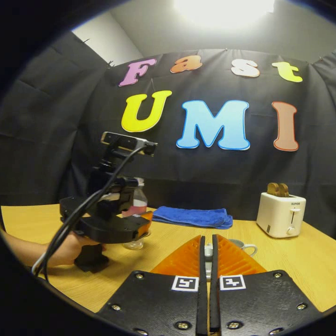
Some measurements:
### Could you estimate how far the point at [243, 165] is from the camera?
61.0 centimeters

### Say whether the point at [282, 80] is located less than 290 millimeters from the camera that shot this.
no

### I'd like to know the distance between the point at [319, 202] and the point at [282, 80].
84.4 centimeters

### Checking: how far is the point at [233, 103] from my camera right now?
65.5 centimeters

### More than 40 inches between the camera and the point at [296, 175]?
no

